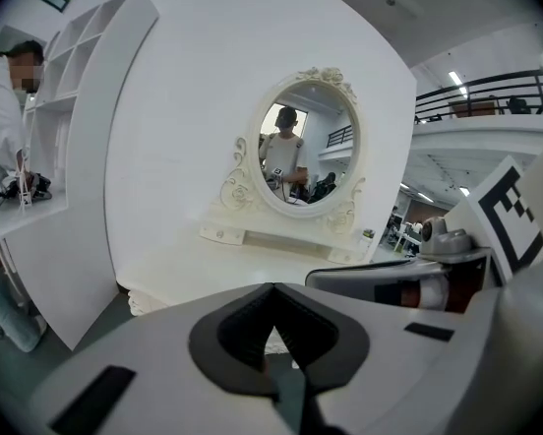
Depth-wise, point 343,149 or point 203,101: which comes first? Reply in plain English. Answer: Pretty sure it's point 203,101.
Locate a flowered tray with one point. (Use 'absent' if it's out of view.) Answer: absent
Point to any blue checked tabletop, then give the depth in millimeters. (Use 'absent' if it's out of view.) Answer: absent
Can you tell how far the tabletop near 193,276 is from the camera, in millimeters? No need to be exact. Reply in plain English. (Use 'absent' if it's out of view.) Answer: Roughly 356 mm from the viewpoint.
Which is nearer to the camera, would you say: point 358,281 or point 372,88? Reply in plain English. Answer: point 358,281
